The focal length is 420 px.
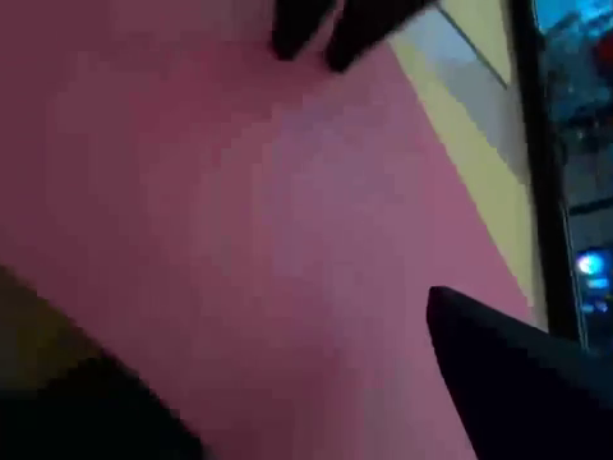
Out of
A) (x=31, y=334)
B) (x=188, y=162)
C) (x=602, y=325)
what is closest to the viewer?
(x=31, y=334)

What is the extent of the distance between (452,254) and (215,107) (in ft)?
0.551

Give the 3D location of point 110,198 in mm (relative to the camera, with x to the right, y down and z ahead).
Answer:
(-55, -9, 114)

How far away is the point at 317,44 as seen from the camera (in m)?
0.192

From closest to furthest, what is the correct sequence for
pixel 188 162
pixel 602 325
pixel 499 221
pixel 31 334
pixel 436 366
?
pixel 31 334
pixel 188 162
pixel 436 366
pixel 499 221
pixel 602 325

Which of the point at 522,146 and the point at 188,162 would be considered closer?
the point at 188,162

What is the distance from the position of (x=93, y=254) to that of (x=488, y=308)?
9.8cm

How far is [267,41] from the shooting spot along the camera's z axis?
17.0cm

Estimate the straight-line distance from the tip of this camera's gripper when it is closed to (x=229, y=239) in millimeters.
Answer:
46

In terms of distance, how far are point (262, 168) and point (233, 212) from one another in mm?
23

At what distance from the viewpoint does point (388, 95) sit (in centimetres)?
23.1

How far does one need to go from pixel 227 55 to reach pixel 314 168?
5.6cm

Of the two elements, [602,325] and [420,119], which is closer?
[420,119]

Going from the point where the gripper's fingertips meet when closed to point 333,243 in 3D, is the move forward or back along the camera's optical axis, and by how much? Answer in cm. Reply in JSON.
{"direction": "forward", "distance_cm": 6.7}

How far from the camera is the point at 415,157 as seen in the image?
0.240m

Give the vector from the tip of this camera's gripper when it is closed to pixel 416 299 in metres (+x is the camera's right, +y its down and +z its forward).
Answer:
(0.051, 0.016, 0.104)

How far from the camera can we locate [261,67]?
0.165m

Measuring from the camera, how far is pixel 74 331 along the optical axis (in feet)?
0.339

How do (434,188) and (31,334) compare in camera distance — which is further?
(434,188)

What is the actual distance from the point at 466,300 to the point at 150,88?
11.0 centimetres

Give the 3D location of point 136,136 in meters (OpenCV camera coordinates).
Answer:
(-0.051, -0.028, 0.123)

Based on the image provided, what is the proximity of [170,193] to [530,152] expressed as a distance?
1.213 ft

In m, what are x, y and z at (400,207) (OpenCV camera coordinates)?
(0.048, -0.012, 0.219)

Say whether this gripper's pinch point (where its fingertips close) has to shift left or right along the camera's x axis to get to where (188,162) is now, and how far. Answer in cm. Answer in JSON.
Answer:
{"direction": "left", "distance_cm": 4.3}

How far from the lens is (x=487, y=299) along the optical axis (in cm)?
27.4

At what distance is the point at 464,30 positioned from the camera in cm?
33.7

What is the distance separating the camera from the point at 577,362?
0.069 meters
